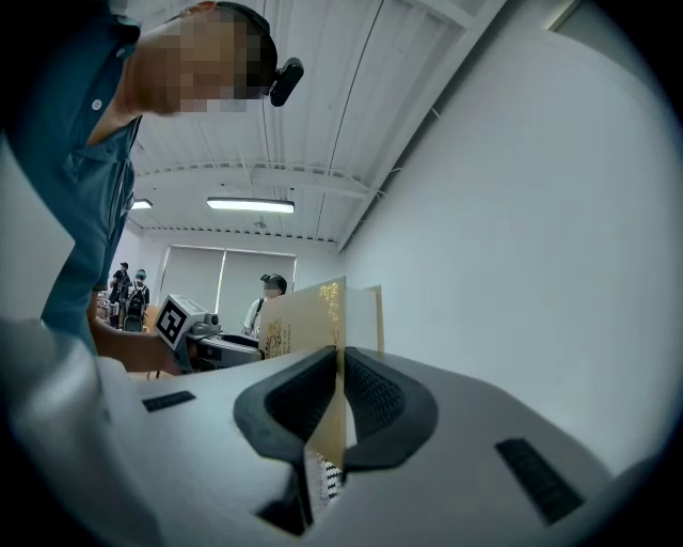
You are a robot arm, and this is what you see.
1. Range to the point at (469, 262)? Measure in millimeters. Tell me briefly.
Relative to the camera, the point at (469, 262) sits at a depth of 731mm.
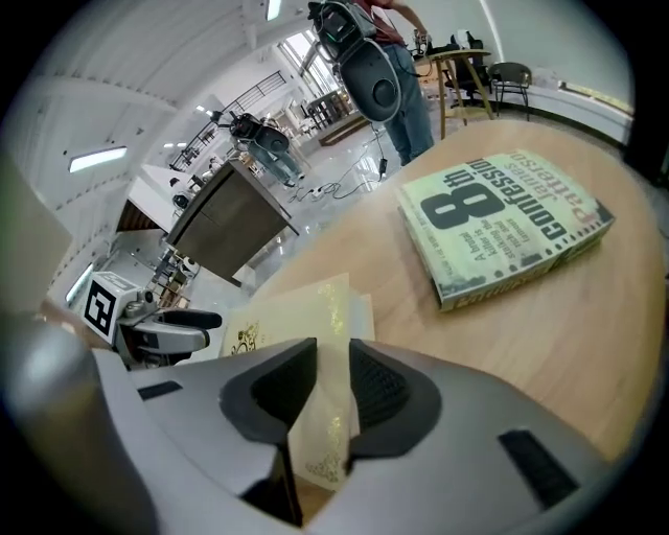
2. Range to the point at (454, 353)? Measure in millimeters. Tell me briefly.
Relative to the camera, the point at (454, 353) sits at a depth of 102mm.
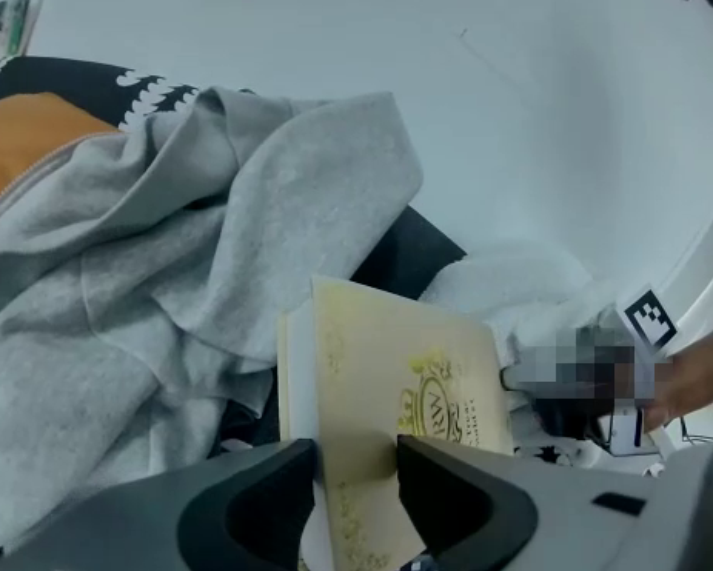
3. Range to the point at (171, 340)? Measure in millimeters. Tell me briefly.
Relative to the camera, the point at (171, 340) sits at a depth of 109mm.
